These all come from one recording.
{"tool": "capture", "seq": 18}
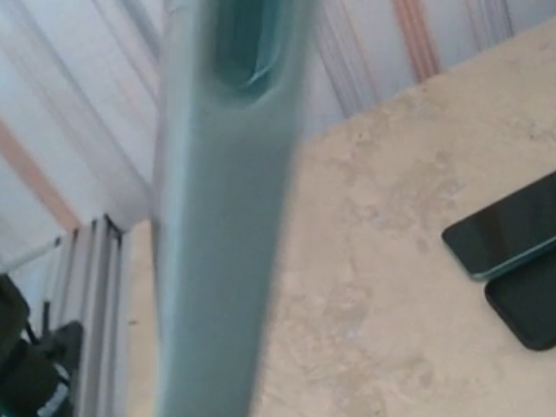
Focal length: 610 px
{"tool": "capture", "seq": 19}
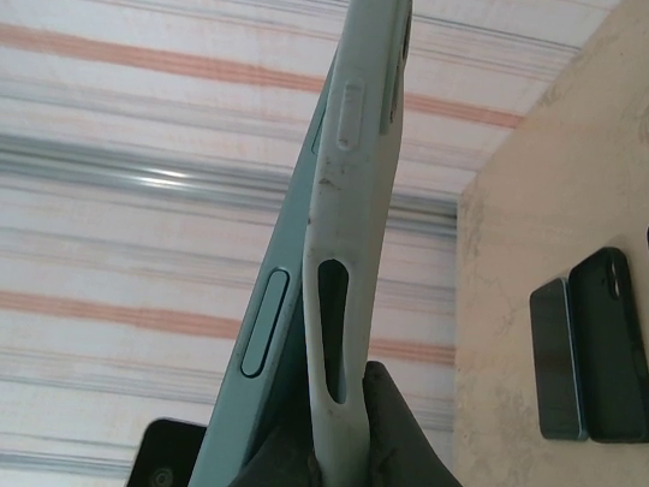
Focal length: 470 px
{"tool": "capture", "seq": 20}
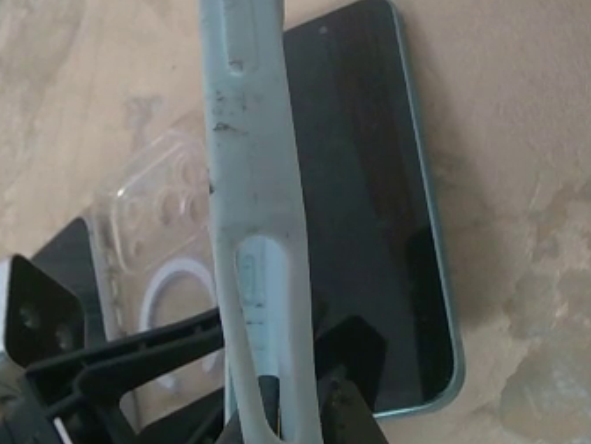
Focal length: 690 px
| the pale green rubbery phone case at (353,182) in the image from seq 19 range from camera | 7.7 cm. |
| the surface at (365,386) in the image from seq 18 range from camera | 43.8 cm. |
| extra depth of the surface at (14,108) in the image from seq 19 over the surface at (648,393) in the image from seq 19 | 41.3 cm. |
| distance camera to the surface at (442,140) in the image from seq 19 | 68.4 cm. |
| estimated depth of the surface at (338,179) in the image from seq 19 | 7.7 cm. |
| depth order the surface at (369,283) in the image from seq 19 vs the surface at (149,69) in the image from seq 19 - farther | The surface at (149,69) in the image from seq 19. |
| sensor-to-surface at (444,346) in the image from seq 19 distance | 82.1 cm. |
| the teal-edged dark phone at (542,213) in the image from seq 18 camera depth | 48.4 cm. |
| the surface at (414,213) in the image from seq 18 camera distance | 56.7 cm. |
